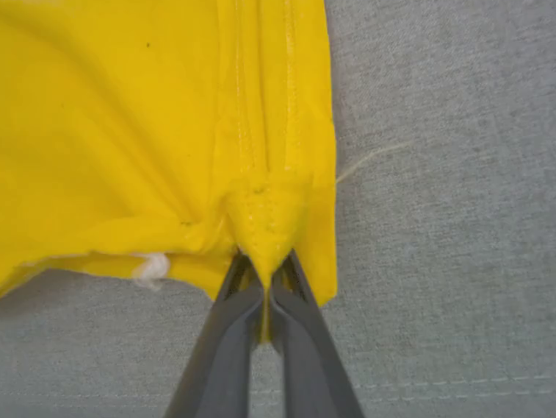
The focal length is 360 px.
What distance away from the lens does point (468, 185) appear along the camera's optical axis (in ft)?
0.40

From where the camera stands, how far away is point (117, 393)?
0.530ft

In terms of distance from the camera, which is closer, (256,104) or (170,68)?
(256,104)

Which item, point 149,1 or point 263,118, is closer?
point 263,118

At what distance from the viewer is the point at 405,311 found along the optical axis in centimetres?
12.4

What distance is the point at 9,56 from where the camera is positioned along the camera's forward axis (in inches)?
8.21

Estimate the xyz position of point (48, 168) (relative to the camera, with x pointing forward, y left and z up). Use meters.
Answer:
(0.186, 0.123, 0.022)

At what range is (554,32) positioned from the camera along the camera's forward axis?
122mm

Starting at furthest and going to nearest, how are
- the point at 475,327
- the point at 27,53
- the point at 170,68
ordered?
1. the point at 27,53
2. the point at 170,68
3. the point at 475,327

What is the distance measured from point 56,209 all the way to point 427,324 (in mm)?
179

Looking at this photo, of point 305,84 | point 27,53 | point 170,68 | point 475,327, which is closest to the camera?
point 475,327

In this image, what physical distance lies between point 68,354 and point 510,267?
0.19 metres

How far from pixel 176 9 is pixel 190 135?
65 mm

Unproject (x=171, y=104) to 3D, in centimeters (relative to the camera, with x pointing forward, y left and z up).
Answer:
(16.1, 4.8, 4.7)

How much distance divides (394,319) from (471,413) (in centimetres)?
3.6

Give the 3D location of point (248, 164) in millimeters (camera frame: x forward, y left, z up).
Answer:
(135, 11, 16)

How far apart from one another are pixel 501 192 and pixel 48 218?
202 mm

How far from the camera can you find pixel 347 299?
131 mm

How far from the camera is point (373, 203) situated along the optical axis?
130mm

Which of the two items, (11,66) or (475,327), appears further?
(11,66)

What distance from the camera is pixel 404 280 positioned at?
0.12 m

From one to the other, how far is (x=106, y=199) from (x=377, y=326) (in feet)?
0.44

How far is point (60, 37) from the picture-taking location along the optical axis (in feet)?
0.61
